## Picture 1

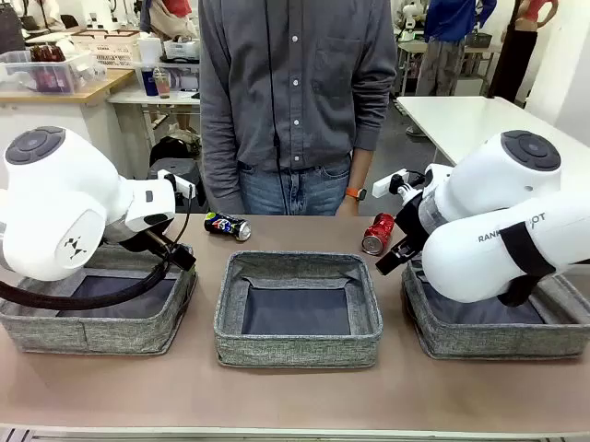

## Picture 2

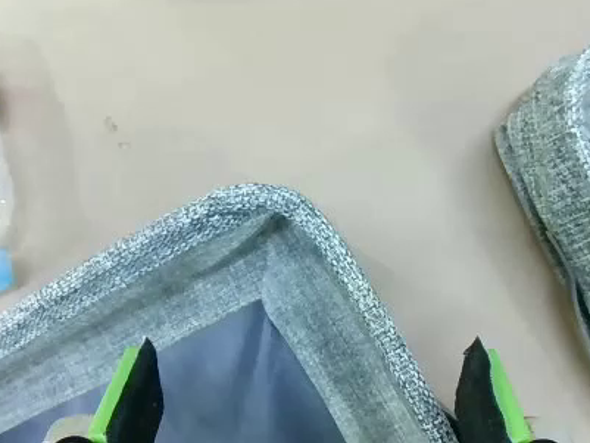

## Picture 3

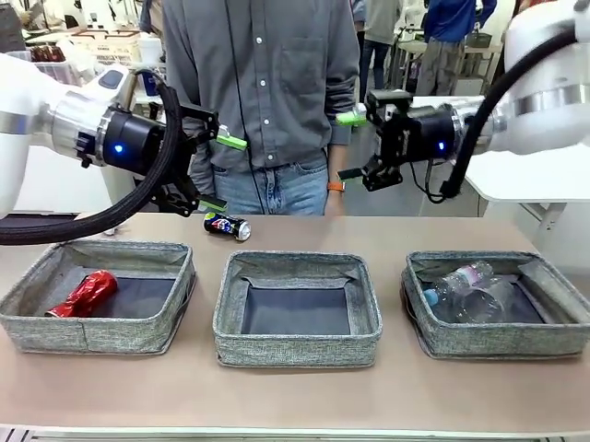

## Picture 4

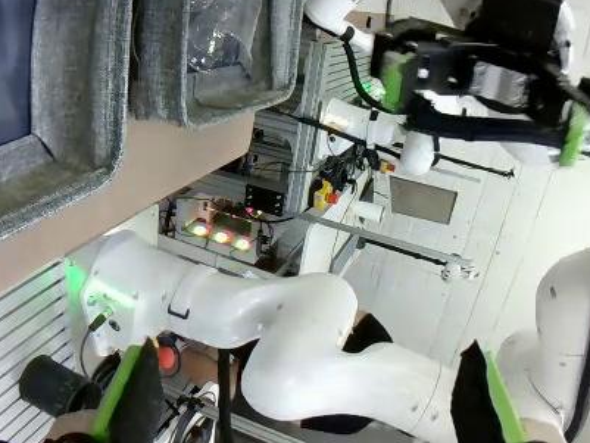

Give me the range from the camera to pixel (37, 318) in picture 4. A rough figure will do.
Approximately 702 mm
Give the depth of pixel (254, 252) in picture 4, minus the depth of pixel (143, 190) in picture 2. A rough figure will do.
2212 mm
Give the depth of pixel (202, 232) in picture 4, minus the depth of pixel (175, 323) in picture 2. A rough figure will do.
2315 mm
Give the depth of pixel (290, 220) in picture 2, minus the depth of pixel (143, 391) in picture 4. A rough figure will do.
29 mm
